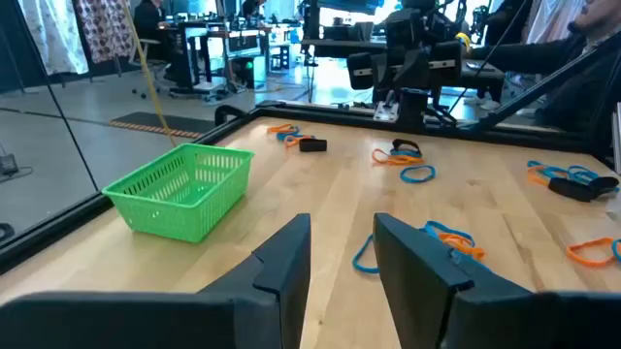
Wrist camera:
Prompt: Advance the TCP 10 centimetres along its approach direction: would it remain short of the green basket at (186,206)? Yes or no?
Response: Yes

Prompt: How far sideways must you move the gripper to be aligned with the green basket? A rough figure will do. Don't use digits.
Response: Left: thirteen centimetres

